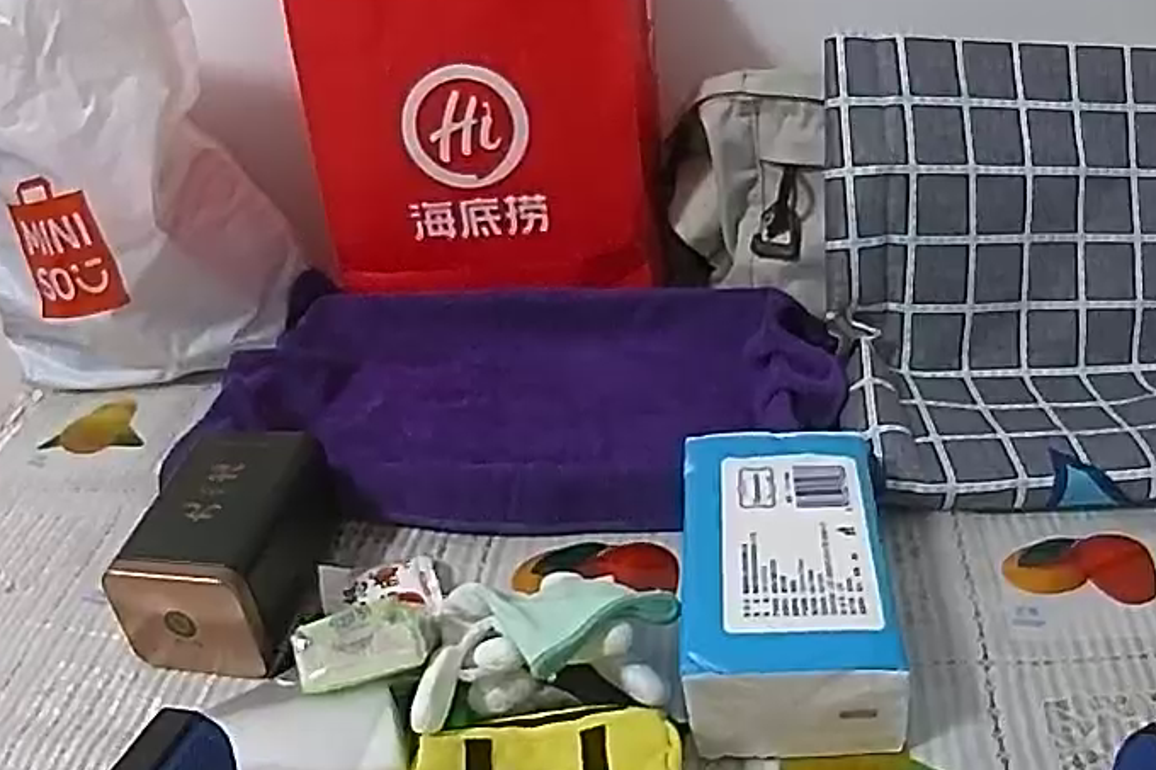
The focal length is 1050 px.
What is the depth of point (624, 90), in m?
0.64
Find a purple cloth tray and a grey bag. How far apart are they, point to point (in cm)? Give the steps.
Purple cloth tray: at (514, 407), depth ≈ 64.8 cm
Grey bag: at (740, 145), depth ≈ 67.5 cm
Gap in the image plane ≈ 22.5 cm
Depth gap = 67.5 − 64.8 = 2.7 cm
Total distance = √(gap in the image plane² + depth gap²) = √(22.5² + 2.7²) = 22.7 cm
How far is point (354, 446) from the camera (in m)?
0.62
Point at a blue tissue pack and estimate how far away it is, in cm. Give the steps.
Location: (787, 605)
Edges: (680, 594), (893, 594)
Span in the image = 893 − 680 = 213 px
Physical span ≈ 8.7 cm
Distance from the camera = focal length × physical span / span in the image = 1050 × 8.7 / 213 = 42.9 cm
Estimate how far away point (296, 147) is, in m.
0.79
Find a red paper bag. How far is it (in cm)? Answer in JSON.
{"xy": [476, 77], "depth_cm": 63.7}
